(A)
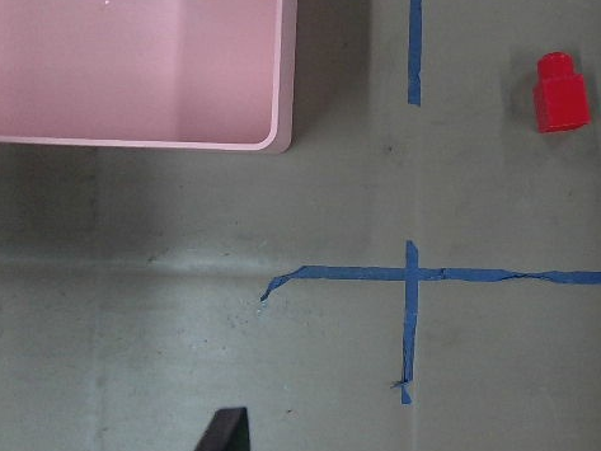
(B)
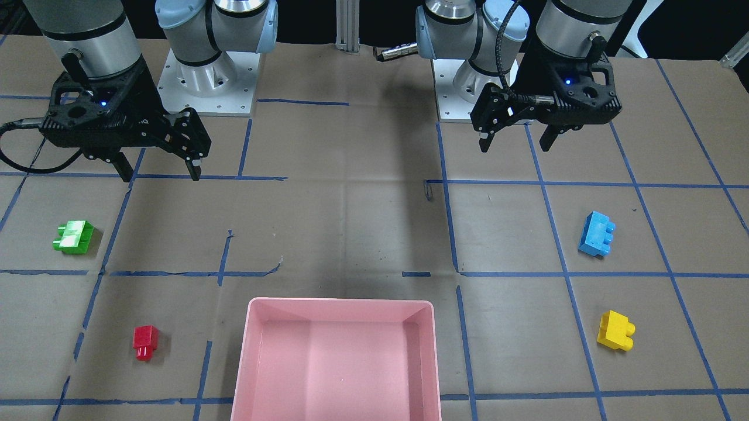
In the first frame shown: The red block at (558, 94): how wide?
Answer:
To fit around the red block at (558, 94), the fingers should spread 37 millimetres.
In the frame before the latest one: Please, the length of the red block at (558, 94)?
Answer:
Physically, the red block at (558, 94) is about 63 millimetres in length.
